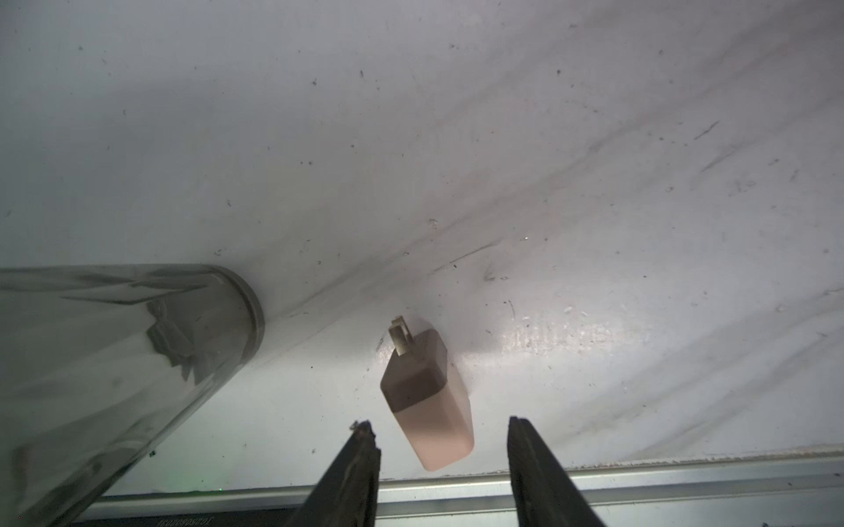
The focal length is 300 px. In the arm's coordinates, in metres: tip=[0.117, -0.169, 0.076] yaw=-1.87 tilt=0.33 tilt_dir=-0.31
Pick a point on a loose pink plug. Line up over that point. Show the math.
Loose pink plug: pixel (429, 402)
Going straight down, the gripper lands at: (434, 381)
Gap right in the image ~ -0.002 m
Gap up in the image ~ -0.008 m
Image right, in the arm's axes = (cos(yaw), sin(yaw)) = (cos(-1.87), sin(-1.87)) = (-0.295, -0.956)
Image up, in the arm's axes = (-sin(yaw), cos(yaw)) = (0.956, -0.295)
Move = gap right * image right + gap up * image up = -0.002 * (-0.295, -0.956) + (-0.008) * (0.956, -0.295) = (-0.007, 0.004) m
Target = tip + move = (0.117, -0.169) + (-0.007, 0.004) = (0.110, -0.165) m
Length of the move = sqrt((-0.007)**2 + 0.004**2) = 0.008 m
Already lined up (within 0.02 m)? 0.008 < 0.02, so yes
